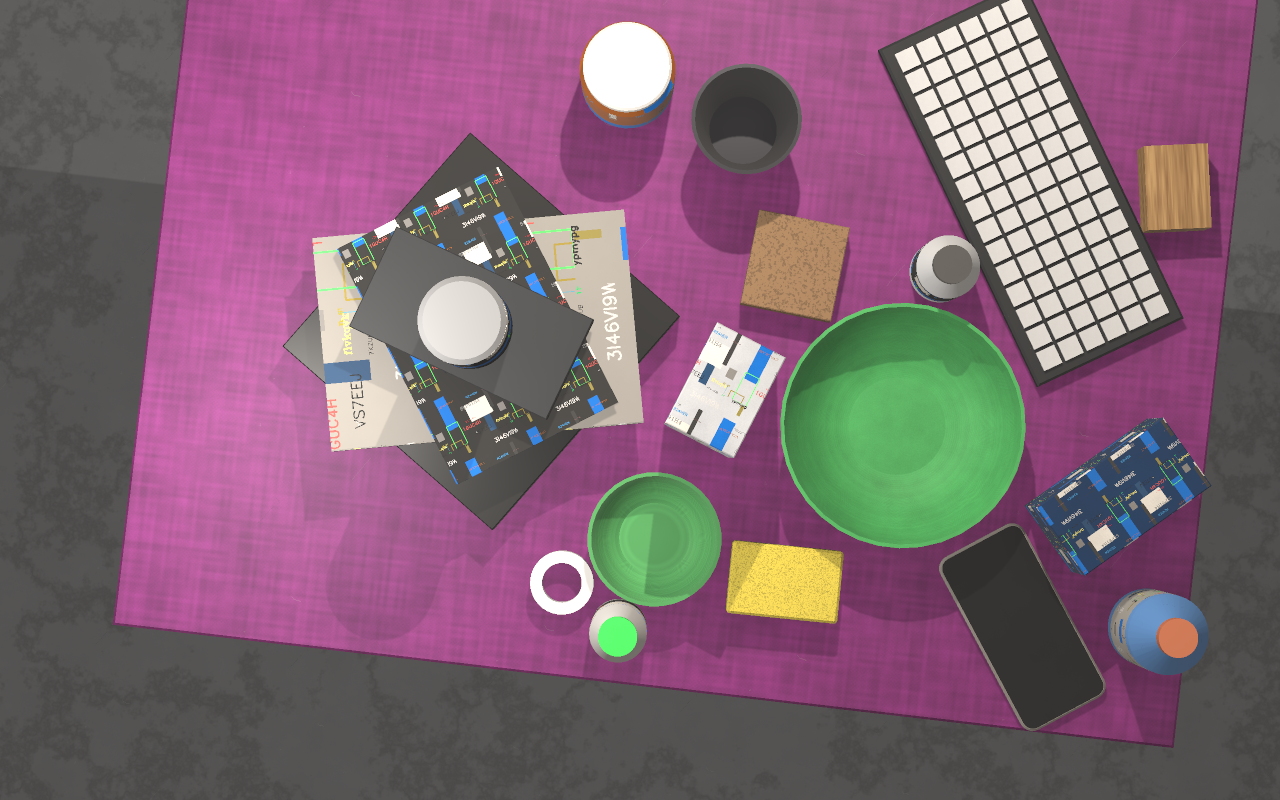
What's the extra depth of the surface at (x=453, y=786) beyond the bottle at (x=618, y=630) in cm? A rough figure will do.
95
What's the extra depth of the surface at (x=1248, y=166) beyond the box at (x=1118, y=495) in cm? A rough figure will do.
89
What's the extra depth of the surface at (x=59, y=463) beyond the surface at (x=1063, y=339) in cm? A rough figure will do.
82
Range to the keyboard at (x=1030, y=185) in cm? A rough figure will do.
256
